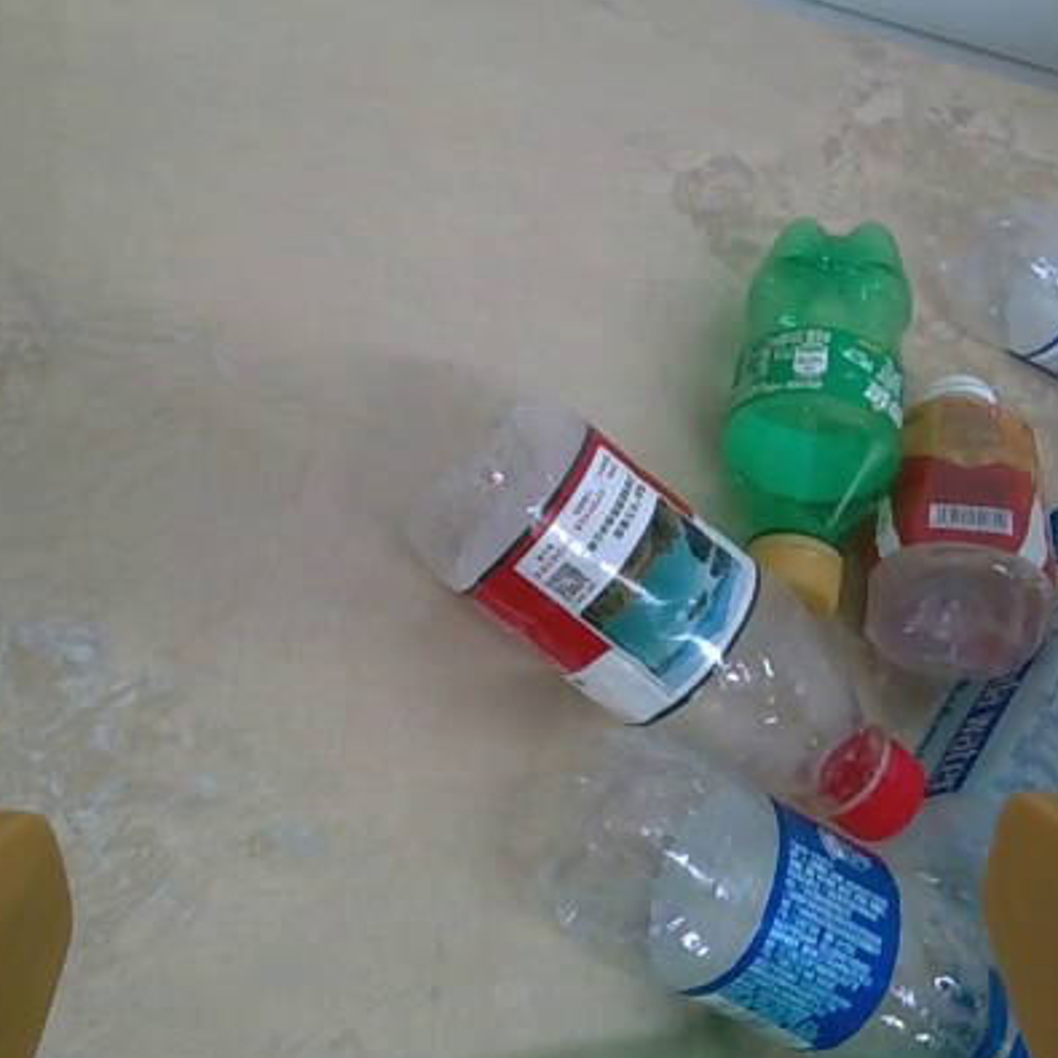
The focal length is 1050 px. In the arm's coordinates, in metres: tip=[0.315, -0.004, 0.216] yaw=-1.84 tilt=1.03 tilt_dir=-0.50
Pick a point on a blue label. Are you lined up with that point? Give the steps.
Blue label: pixel (812, 978)
Going straight down, the gripper lands at: (217, 988)
Gap right in the picture ≈ 0.139 m
Gap up in the picture ≈ 0.003 m
Picture right, in the arm's axes = (cos(yaw), sin(yaw)) = (cos(-1.84), sin(-1.84)) = (-0.266, -0.964)
Picture up, in the arm's axes = (-sin(yaw), cos(yaw)) = (0.964, -0.266)
Move = gap right × picture right + gap up × picture up = 0.139 × (-0.266, -0.964) + 0.003 × (0.964, -0.266) = (-0.034, -0.135) m
Target = tip + move = (0.315, -0.004) + (-0.034, -0.135) = (0.281, -0.139) m
Length of the move = √((-0.034)² + (-0.135)²) = 0.139 m
Lined up (within 0.02 m)? 0.139 ≥ 0.02, so no
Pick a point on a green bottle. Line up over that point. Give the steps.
Green bottle: pixel (812, 445)
Going straight down, the gripper lands at: (217, 988)
Gap right in the picture ≈ 0.166 m
Gap up in the picture ≈ 0.166 m
Picture right, in the arm's axes = (cos(yaw), sin(yaw)) = (cos(-1.84), sin(-1.84)) = (-0.266, -0.964)
Picture up, in the arm's axes = (-sin(yaw), cos(yaw)) = (0.964, -0.266)
Move = gap right × picture right + gap up × picture up = 0.166 × (-0.266, -0.964) + 0.166 × (0.964, -0.266) = (0.116, -0.204) m
Target = tip + move = (0.315, -0.004) + (0.116, -0.204) = (0.431, -0.208) m
Length of the move = √(0.116² + (-0.204)²) = 0.235 m
Lined up before moving (within 0.02 m)? 0.235 ≥ 0.02, so no
